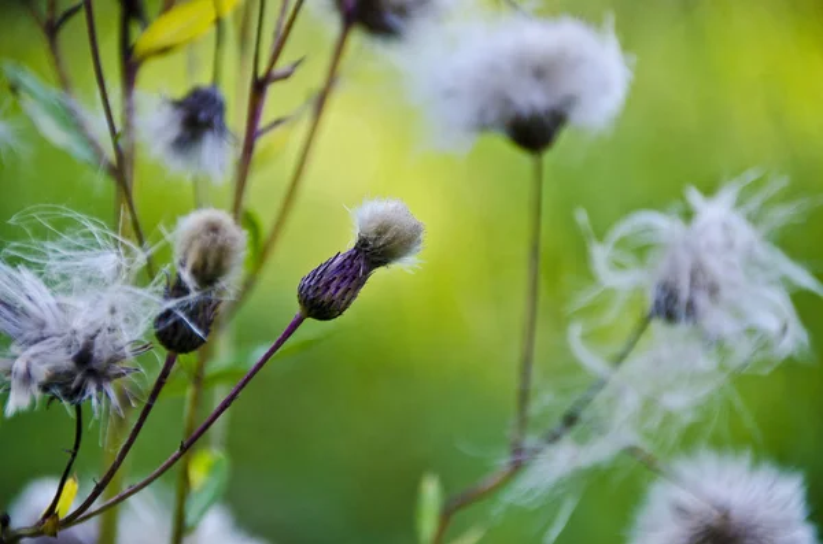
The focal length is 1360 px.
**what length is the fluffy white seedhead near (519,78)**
44 mm

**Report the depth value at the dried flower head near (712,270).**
250 mm

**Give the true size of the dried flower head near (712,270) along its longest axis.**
47 mm

